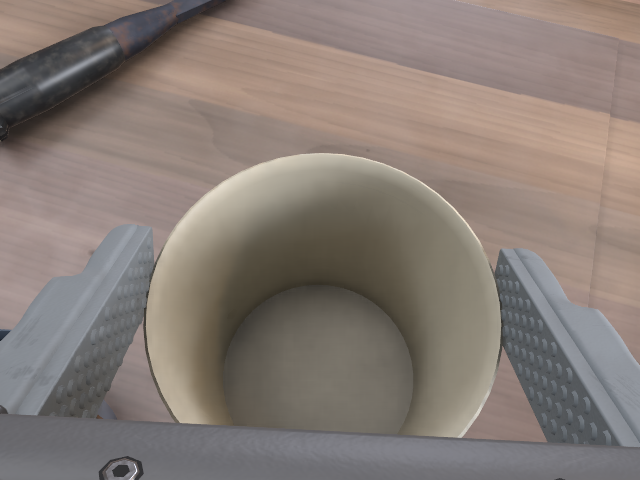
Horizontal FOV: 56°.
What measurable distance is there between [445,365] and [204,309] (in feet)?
0.255

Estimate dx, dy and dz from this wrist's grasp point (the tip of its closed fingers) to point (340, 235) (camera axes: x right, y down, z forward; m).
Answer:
(0.006, -0.009, 0.043)

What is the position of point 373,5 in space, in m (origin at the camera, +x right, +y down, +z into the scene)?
(0.041, -0.179, 0.465)

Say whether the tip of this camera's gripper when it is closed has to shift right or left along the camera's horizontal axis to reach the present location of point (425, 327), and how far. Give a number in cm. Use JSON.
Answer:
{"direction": "right", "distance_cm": 3.5}

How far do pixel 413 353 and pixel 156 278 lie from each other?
108 mm

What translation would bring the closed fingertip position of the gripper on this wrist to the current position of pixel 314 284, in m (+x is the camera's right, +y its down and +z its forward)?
(-0.004, 0.010, 0.077)

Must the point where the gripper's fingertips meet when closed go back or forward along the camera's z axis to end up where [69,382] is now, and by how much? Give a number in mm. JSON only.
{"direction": "back", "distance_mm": 58}

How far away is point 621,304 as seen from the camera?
1.218ft

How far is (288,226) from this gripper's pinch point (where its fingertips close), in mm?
40

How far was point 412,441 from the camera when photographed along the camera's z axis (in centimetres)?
7.5

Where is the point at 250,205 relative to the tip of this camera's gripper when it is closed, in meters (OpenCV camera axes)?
(-0.022, -0.018, 0.018)

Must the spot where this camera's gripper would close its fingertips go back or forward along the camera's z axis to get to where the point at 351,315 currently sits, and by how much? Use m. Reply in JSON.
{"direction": "forward", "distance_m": 0.072}

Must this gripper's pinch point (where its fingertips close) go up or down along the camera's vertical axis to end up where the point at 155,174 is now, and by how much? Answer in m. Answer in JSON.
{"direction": "up", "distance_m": 0.051}

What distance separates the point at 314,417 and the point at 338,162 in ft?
0.321

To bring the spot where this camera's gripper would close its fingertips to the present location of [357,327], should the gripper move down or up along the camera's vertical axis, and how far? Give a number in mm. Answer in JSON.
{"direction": "down", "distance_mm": 26}

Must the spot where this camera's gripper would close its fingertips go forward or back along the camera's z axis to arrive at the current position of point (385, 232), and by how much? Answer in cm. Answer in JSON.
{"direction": "forward", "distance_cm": 3.2}

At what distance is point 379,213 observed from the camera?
0.189m

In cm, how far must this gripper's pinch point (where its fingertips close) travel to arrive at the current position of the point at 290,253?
5.4

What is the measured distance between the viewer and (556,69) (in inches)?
17.43

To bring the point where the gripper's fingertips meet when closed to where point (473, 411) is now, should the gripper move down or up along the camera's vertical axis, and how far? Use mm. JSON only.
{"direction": "down", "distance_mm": 33}
